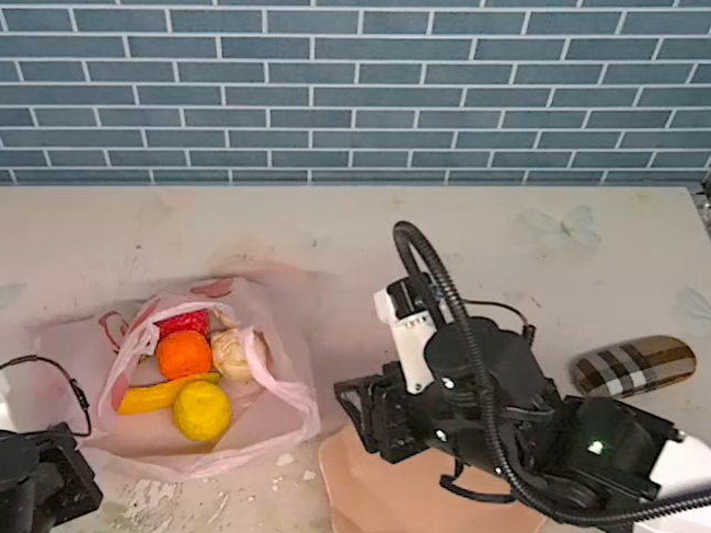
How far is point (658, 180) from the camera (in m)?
1.276
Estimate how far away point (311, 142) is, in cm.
121.3
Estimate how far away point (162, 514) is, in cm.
90.4
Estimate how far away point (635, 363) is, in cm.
99.7
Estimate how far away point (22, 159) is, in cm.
123.5
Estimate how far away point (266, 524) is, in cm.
90.2
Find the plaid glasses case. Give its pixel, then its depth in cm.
(631, 366), 99.2 cm
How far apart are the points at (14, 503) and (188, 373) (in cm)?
48.0
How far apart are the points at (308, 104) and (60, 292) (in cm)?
43.4
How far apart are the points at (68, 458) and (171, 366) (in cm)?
37.0
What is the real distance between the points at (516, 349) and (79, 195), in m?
0.855
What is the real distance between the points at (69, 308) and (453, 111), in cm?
60.5
